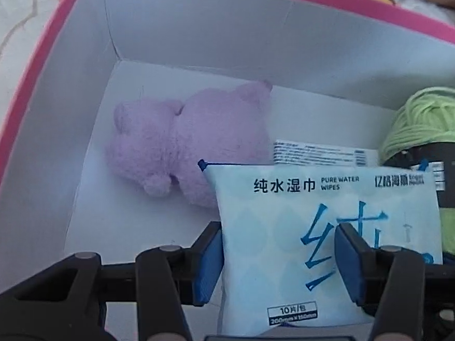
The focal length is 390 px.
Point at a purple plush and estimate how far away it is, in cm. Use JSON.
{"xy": [160, 142], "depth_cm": 22.7}
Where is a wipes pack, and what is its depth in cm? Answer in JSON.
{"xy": [281, 215], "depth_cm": 14.3}
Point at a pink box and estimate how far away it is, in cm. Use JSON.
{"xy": [143, 23], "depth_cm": 24.2}
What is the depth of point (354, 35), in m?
0.243
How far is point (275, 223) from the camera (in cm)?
14.1
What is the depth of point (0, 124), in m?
0.238
